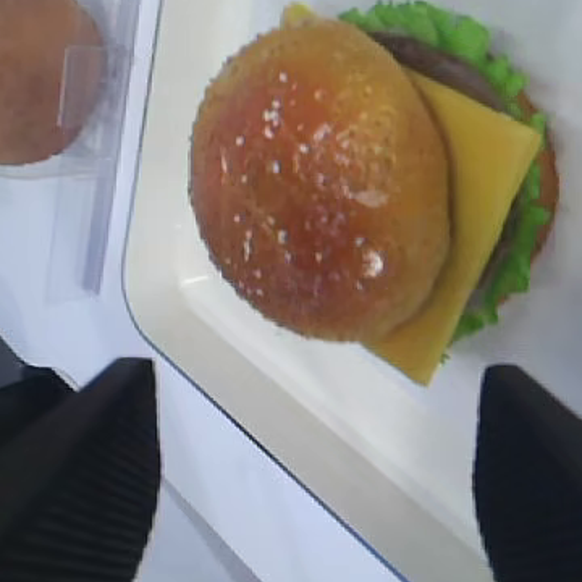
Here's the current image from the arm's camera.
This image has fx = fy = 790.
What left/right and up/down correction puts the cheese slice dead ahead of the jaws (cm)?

4.2 cm to the right; 1.7 cm up

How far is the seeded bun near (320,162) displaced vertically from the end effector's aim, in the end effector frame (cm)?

1.3 cm up

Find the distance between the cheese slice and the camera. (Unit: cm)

roughly 19.7 cm

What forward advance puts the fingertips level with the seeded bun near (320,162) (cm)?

roughly 8.7 cm

